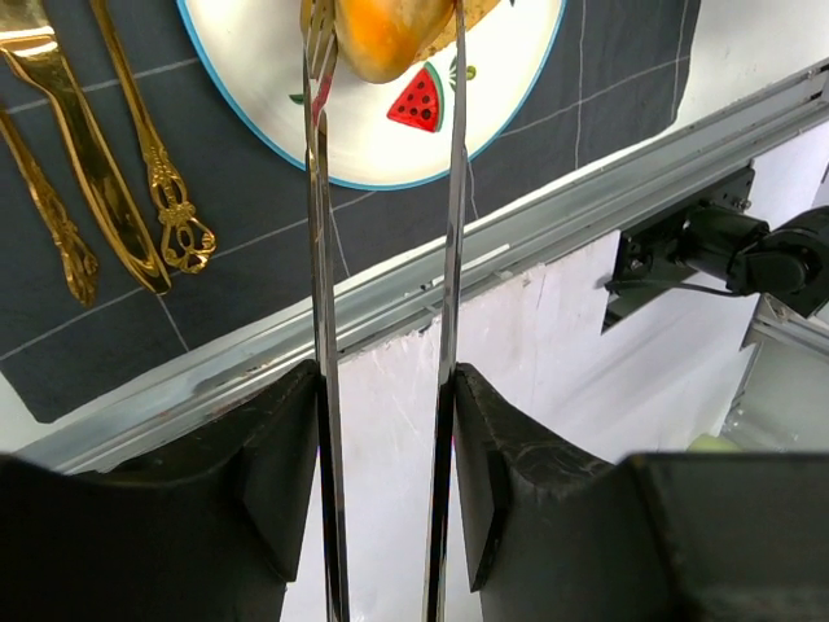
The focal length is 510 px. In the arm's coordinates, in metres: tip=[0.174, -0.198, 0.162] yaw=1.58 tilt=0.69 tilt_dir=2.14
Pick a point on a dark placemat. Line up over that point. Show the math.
Dark placemat: pixel (612, 84)
Going straight down, the gripper lands at: (227, 225)
Error right in the image ~ 0.276 m
Error up in the image ~ 0.047 m
Image right, in the arm's axes = (cos(yaw), sin(yaw)) = (cos(1.58), sin(1.58)) = (-0.009, 1.000)
Image up, in the arm's axes = (-sin(yaw), cos(yaw)) = (-1.000, -0.009)
Move = error right * image right + error up * image up = 0.276 * (-0.009, 1.000) + 0.047 * (-1.000, -0.009) = (-0.049, 0.276) m
Goal = tip + move = (0.174, -0.198) + (-0.049, 0.276) = (0.125, 0.078) m
Distance to move = sqrt((-0.049)**2 + 0.276**2) = 0.280 m
Already lined up (within 0.02 m)? 0.280 >= 0.02, so no
